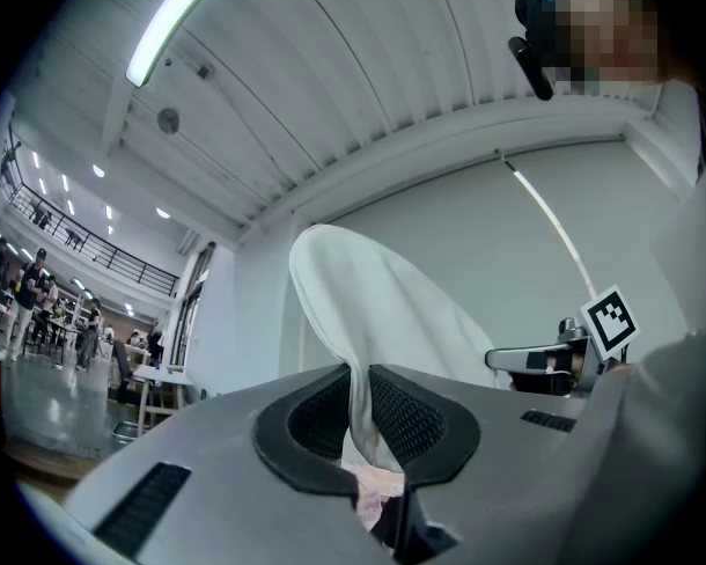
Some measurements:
camera to the point at (429, 272) distance pls
[a] 0.42m
[b] 0.89m
[c] 1.87m
[d] 3.93m
Answer:
b
Determine whether the point at (235, 254) or the point at (210, 175) is closer to the camera.
[a] the point at (235, 254)
[b] the point at (210, 175)
Answer:
b
What is the depth value of the point at (276, 375)?
[a] 1.85m
[b] 0.92m
[c] 0.46m
Answer:
b
The point at (254, 366) vs the point at (222, 290), which is nearer the lens?
[a] the point at (222, 290)
[b] the point at (254, 366)
Answer:
b
Any idea how far the point at (217, 308) is from the point at (429, 272)?
[a] 2.17m
[b] 4.59m
[c] 0.49m
[d] 1.03m
Answer:
a
